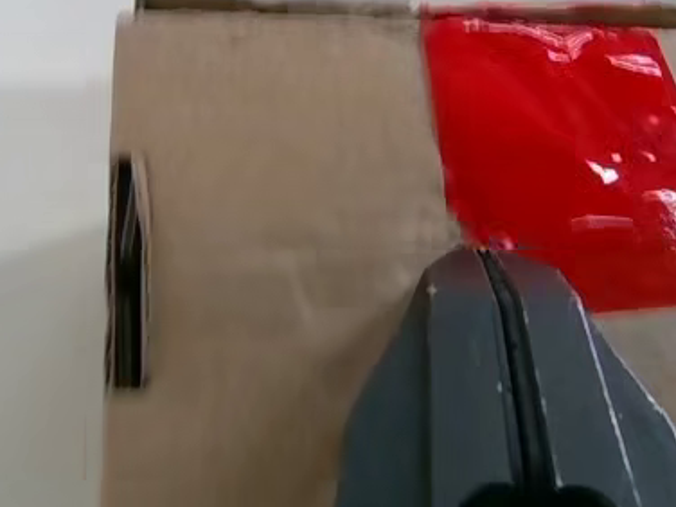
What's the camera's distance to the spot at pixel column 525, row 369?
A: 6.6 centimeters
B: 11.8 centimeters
A
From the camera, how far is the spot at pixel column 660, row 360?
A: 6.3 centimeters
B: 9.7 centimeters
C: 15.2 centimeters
B
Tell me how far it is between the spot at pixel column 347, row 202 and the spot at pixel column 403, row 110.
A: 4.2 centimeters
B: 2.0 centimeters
B
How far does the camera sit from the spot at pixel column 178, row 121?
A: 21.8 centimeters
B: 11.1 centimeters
B
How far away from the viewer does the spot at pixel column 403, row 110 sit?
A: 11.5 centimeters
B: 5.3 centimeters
A
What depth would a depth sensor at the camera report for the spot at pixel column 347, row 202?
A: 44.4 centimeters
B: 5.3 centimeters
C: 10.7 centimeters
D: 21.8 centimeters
C
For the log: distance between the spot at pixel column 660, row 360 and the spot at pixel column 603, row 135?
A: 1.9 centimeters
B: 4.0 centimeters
B
